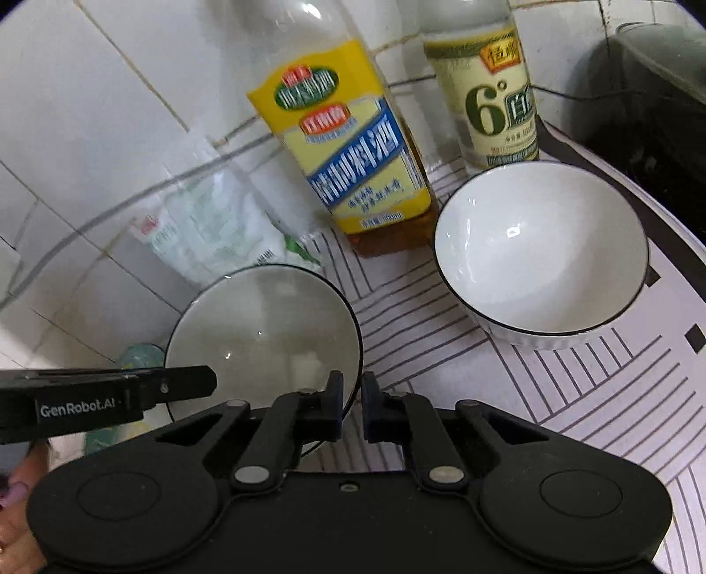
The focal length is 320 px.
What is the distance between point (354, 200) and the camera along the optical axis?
0.214 metres

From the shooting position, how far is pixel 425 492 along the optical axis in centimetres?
5.2

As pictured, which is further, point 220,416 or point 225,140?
point 225,140

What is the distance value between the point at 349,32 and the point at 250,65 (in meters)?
0.096

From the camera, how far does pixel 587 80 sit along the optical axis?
0.771 feet

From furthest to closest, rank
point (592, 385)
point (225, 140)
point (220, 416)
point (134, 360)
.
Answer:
point (134, 360)
point (225, 140)
point (592, 385)
point (220, 416)

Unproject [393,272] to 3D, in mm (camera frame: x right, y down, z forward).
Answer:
(32, -22, 247)

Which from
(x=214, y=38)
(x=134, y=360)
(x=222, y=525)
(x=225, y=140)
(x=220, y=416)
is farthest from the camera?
(x=134, y=360)

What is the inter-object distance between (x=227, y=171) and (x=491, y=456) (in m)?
0.236

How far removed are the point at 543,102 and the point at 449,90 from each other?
0.174 meters

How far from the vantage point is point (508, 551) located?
35mm

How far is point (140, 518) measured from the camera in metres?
0.036

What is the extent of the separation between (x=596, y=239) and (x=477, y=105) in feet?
0.370

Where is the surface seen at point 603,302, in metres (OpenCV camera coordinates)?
(0.141, 0.000, 0.142)

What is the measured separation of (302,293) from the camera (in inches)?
7.04

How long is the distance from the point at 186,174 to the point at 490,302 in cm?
22.9

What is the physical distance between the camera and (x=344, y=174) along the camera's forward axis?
19.7cm

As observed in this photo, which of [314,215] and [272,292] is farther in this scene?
[314,215]

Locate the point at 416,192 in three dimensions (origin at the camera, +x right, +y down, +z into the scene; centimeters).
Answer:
(4.4, -7.4, 20.8)

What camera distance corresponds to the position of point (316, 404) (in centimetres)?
9.7

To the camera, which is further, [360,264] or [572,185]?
[360,264]

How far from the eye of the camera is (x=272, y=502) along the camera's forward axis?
4.9 centimetres

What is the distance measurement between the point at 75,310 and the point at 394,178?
0.372m
